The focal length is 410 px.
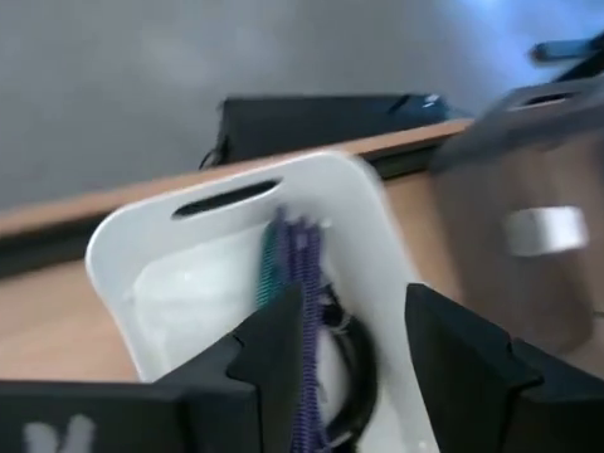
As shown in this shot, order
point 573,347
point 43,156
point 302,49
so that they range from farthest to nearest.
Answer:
1. point 302,49
2. point 43,156
3. point 573,347

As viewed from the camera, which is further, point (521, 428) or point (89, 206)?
point (89, 206)

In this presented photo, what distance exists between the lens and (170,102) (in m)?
0.965

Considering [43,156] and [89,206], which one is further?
[43,156]

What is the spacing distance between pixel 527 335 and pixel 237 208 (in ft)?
0.606

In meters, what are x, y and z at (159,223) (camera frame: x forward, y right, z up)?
(0.188, -0.066, 0.001)

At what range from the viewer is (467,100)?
4.046 ft

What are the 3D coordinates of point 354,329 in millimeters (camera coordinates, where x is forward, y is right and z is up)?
(239, 31, -60)

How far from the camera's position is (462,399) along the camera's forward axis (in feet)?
0.239

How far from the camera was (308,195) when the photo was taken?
0.230 meters

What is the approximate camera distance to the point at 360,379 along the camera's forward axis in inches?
9.21

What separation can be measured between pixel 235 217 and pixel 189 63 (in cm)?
90.9

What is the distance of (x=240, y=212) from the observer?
22.4cm

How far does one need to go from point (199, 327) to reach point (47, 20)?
1.026m

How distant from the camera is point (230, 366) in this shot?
63mm

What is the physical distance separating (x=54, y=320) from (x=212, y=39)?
0.995 metres

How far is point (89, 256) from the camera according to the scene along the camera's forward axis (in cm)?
15.4
